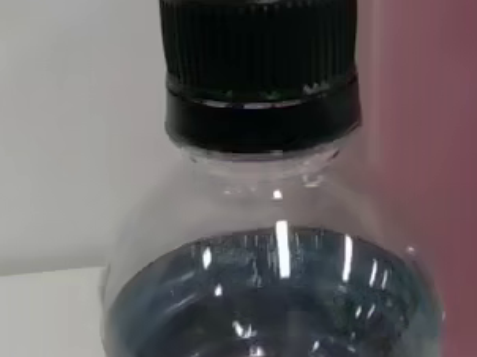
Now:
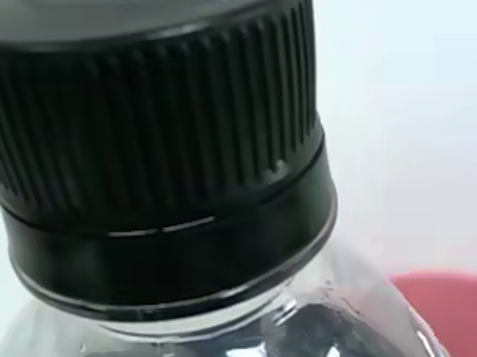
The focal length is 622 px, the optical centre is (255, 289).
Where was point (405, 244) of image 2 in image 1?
out of view
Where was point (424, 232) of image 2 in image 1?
out of view
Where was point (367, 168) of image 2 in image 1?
out of view
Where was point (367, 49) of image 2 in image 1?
out of view
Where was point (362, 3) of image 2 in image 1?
out of view
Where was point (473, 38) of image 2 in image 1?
out of view
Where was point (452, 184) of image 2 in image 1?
out of view
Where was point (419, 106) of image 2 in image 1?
out of view
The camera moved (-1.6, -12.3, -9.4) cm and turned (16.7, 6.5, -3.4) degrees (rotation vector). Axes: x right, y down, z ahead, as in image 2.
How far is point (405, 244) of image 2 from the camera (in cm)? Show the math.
Same point in image 1: out of view, so can't triangulate
Estimated depth: about 37.9 cm
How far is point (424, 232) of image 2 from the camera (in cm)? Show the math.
Same point in image 1: out of view, so can't triangulate
Estimated depth: about 37.8 cm
